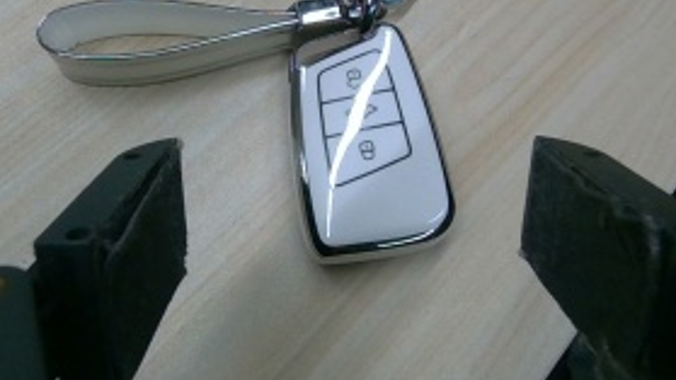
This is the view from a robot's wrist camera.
**Estimate how far from the lens the key fob is.
A. 133 mm
B. 294 mm
C. 89 mm
D. 197 mm**
A

**What is the longest dimension of the key fob?
A. 35 mm
B. 58 mm**
B

**How wide does the key fob measure?
A. 62 mm
B. 37 mm**
B

